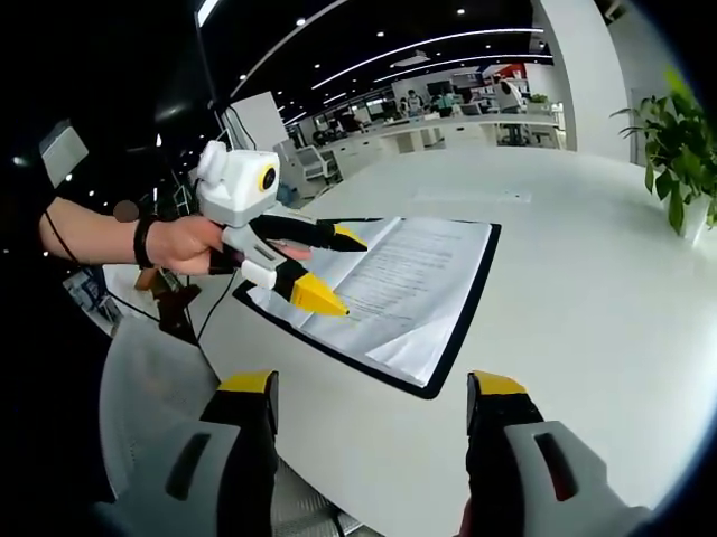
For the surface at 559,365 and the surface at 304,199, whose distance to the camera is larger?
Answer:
The surface at 304,199
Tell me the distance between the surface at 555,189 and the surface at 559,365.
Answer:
About 46.3cm
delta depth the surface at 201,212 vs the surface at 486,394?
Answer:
About 12.4cm
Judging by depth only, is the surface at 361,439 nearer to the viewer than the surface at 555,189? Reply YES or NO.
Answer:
YES
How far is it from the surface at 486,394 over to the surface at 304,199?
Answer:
About 410.1cm
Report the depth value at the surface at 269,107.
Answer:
About 367.0cm
